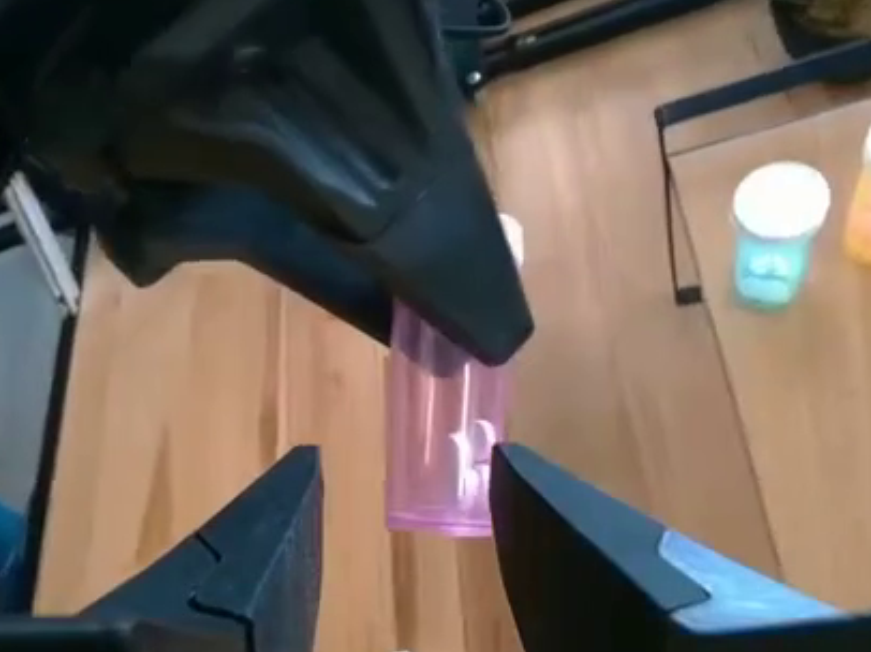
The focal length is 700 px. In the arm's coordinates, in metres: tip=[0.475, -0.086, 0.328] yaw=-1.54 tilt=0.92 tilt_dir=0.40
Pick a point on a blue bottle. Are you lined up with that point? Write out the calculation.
Blue bottle: at (779, 234)
Where the gripper would land if it went straight down: (629, 637)
Offset right in the image ≈ 0.083 m
Offset up in the image ≈ 0.099 m
Image right, in the arm's axes = (cos(yaw), sin(yaw)) = (cos(-1.54), sin(-1.54)) = (0.031, -1.000)
Image up, in the arm's axes = (-sin(yaw), cos(yaw)) = (1.000, 0.031)
Move = offset right × image right + offset up × image up = 0.083 × (0.031, -1.000) + 0.099 × (1.000, 0.031) = (0.102, -0.080) m
Goal = tip + move = (0.475, -0.086) + (0.102, -0.080) = (0.577, -0.166) m
Length of the move = √(0.102² + (-0.080)²) = 0.130 m
Lined up (within 0.02 m)? 0.130 ≥ 0.02, so no
